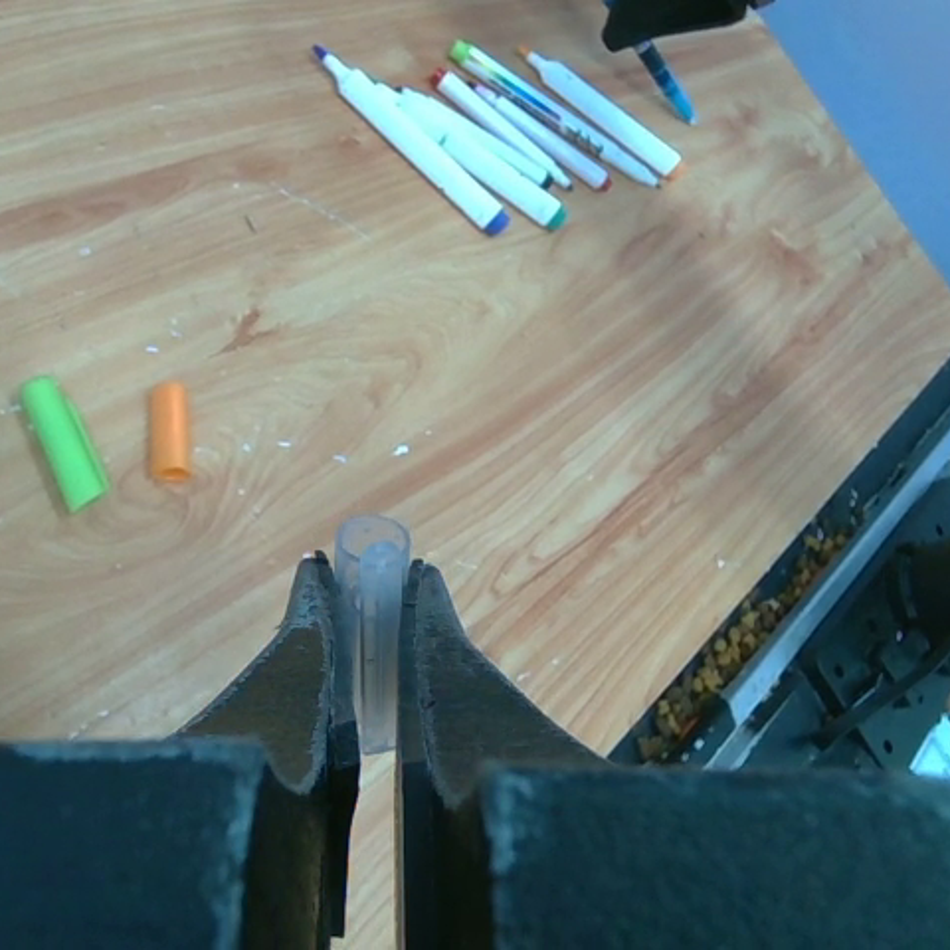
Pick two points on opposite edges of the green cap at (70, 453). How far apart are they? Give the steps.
Actual size ≈ 4.1 cm
Opposite edges: (37, 379), (92, 501)
Apparent size = √((92 - 37)² + (501 - 379)²) = 134 px
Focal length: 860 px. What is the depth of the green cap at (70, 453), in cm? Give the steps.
Distance from the camera = focal length × actual size / apparent size = 860 × 4.1 / 134 = 26.3 cm
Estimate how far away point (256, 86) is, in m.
0.349
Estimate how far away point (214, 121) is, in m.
0.332
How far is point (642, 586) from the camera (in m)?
0.355
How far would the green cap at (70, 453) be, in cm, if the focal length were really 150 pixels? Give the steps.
Distance from the camera = focal length × actual size / apparent size = 150 × 4.1 / 134 = 4.6 cm
